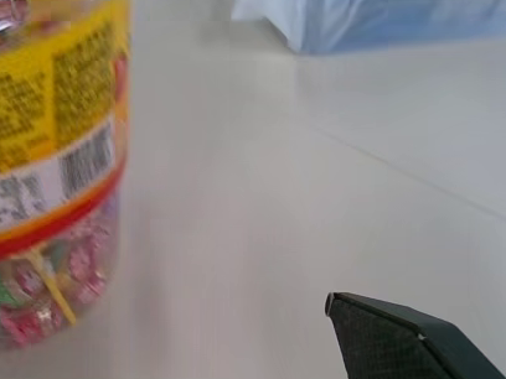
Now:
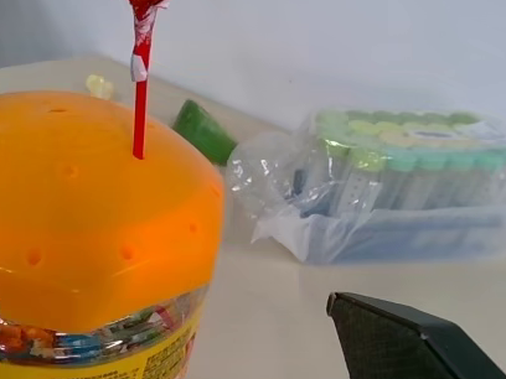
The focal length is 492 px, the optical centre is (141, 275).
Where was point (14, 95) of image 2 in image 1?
out of view
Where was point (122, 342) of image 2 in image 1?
[5, 18]
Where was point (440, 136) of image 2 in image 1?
out of view
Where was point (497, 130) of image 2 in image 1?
out of view
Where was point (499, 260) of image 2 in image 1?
out of view
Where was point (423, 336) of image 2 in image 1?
on the gripper
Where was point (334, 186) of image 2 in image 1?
out of view
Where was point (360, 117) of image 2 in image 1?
out of view
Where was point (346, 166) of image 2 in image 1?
out of view
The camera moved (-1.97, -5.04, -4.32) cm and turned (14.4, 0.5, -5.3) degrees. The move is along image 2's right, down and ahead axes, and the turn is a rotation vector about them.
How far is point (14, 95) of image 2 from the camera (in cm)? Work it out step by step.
Same point in image 1: out of view, so can't triangulate
Depth ≈ 17.4 cm
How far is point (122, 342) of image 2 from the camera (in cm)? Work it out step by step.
Same point in image 1: (5, 18)
Lens distortion: small
Without the rotation = (5, 18) rotated by (-14.4, -0.5, 5.3) degrees = (30, 149)
Shift in y = 149 - 342 = -193 px
Pixels from centre = 149 - 275 = -126 px
Depth = (focal length * move down - pixels from centre * move ahead) / shift = (492 * (-5.04) - (-126) * (-4.32)) / (-193) = (-2479.68 - 544.32) / (-193) = -3024 / (-193) = 15.7 cm
